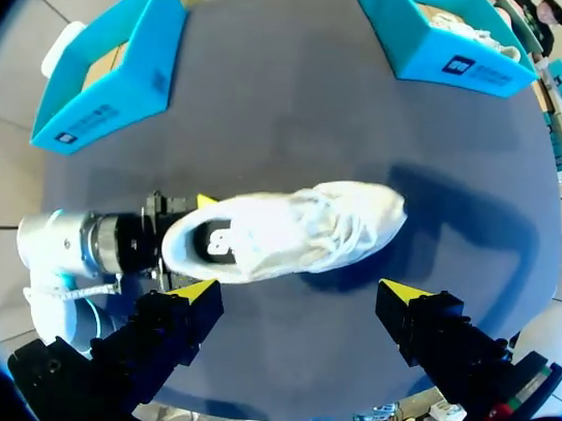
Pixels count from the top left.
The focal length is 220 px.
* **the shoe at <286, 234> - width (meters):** 0.080
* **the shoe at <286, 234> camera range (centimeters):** 21.2
